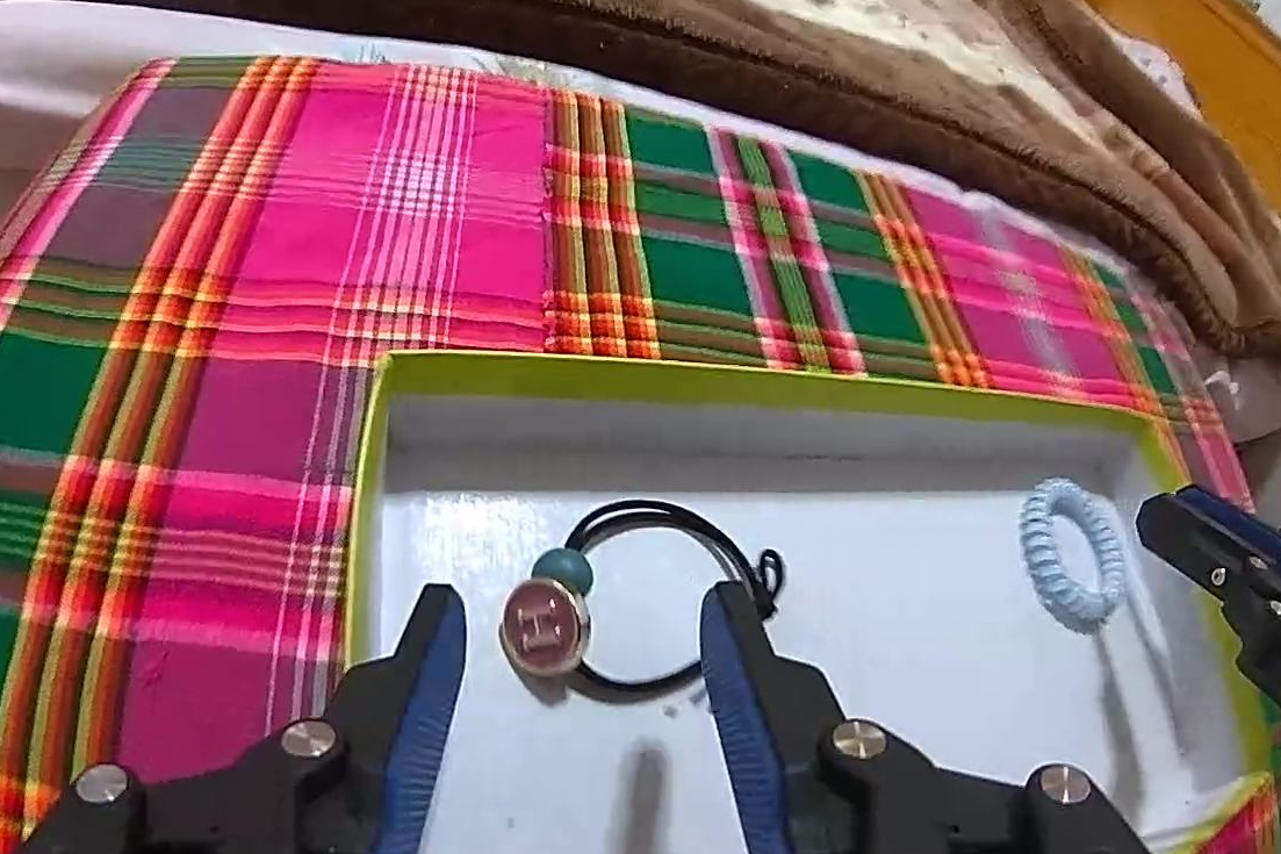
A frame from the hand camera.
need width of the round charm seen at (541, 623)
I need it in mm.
Approx. 19 mm.
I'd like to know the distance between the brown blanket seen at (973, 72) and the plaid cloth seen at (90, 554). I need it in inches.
Approx. 35.1 in.
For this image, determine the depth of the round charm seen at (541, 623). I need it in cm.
Approx. 14.3 cm.
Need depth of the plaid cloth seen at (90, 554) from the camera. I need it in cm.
Approx. 13.2 cm.
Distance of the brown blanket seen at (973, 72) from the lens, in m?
Approx. 0.666 m.
